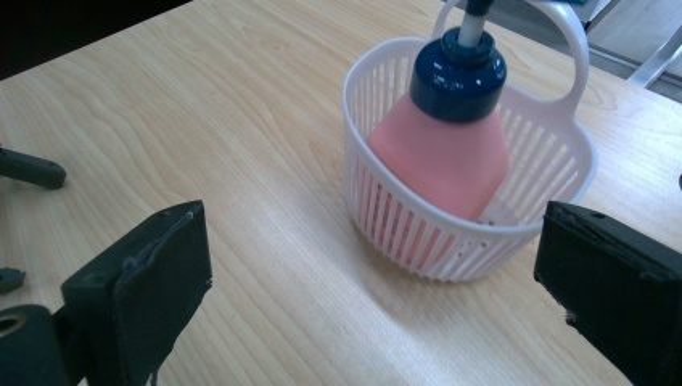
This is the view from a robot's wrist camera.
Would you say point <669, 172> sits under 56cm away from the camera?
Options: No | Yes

Yes

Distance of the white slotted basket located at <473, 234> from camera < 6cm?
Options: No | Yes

No

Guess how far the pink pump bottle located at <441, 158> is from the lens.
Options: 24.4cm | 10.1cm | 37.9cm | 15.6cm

15.6cm

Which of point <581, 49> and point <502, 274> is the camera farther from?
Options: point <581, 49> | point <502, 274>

point <502, 274>

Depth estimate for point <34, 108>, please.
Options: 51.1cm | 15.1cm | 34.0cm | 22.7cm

34.0cm

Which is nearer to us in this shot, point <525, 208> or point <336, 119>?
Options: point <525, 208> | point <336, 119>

point <525, 208>

